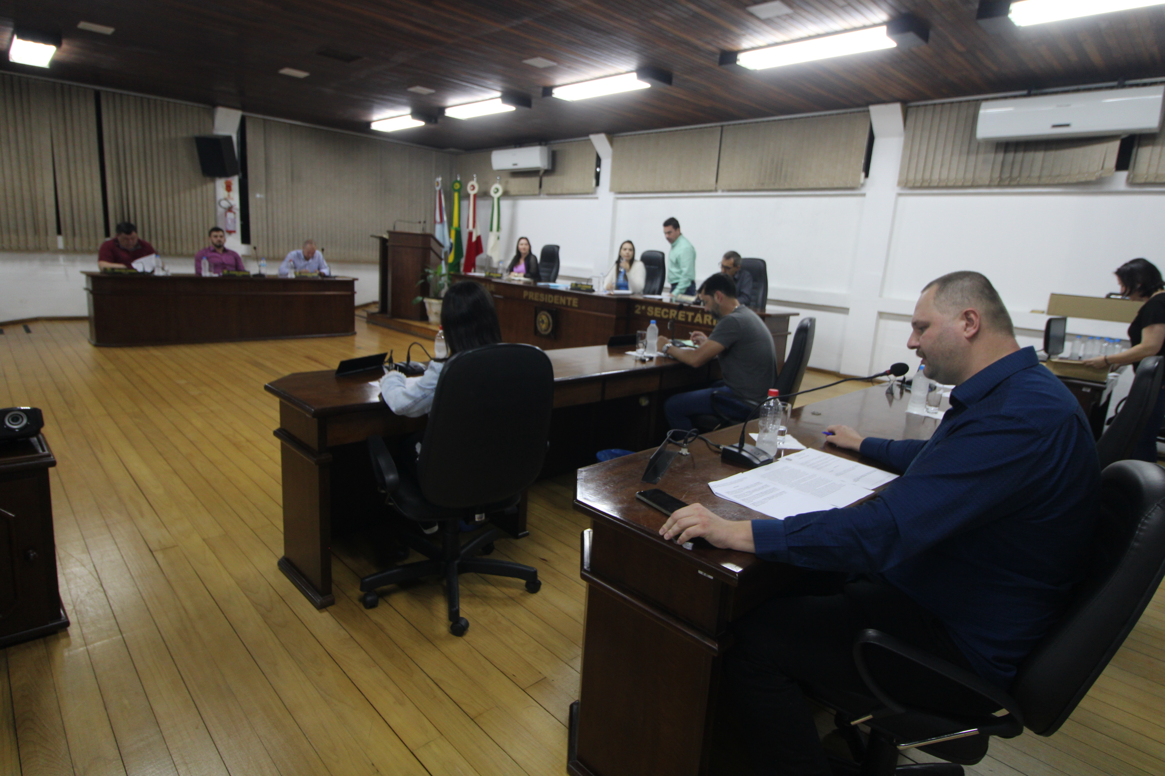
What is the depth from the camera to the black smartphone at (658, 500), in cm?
140.9
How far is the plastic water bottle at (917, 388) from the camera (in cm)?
264.1
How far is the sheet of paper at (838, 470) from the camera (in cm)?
173.9
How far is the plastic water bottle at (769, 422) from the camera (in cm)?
195.5
